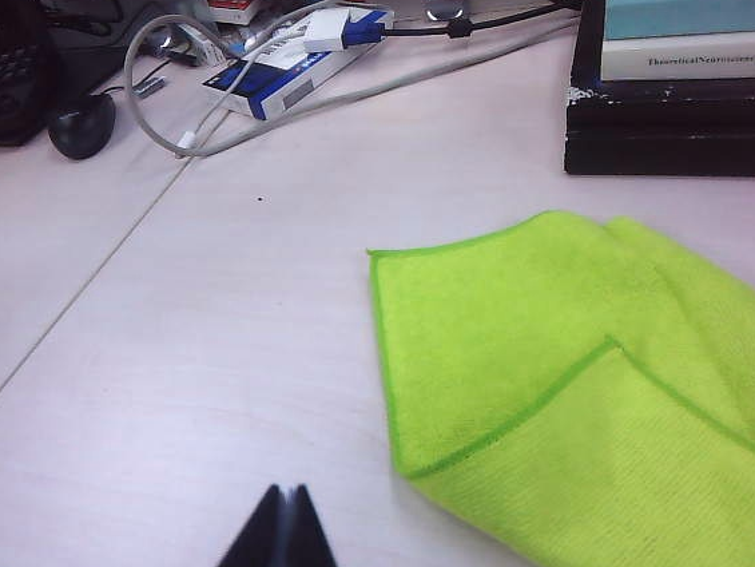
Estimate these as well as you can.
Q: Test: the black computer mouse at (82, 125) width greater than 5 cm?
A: yes
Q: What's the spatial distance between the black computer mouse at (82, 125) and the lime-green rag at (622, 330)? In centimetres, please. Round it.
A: 52 cm
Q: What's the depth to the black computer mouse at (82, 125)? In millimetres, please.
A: 598 mm
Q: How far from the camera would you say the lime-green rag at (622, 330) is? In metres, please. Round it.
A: 0.30 m
